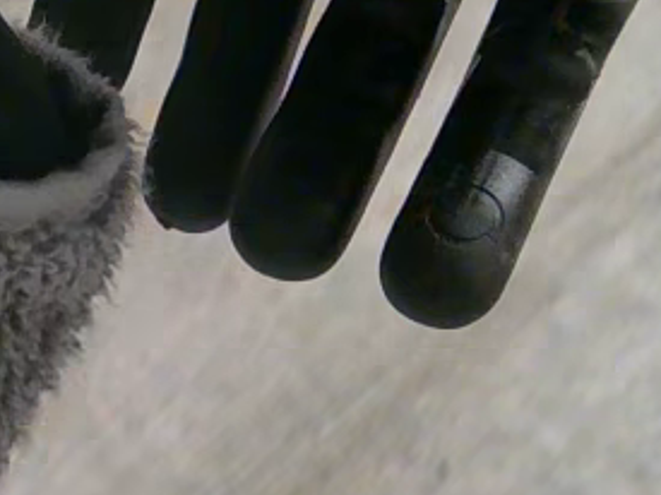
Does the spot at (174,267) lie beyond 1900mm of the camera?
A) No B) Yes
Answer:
A)
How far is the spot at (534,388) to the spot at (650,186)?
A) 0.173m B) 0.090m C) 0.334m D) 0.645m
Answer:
A)
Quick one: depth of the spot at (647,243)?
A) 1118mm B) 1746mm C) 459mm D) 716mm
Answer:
D)
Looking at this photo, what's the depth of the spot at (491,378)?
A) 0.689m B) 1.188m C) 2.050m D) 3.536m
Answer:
A)
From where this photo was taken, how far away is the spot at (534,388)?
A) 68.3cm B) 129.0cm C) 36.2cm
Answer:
A)
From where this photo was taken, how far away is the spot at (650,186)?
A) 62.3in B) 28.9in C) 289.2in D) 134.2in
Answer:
B)
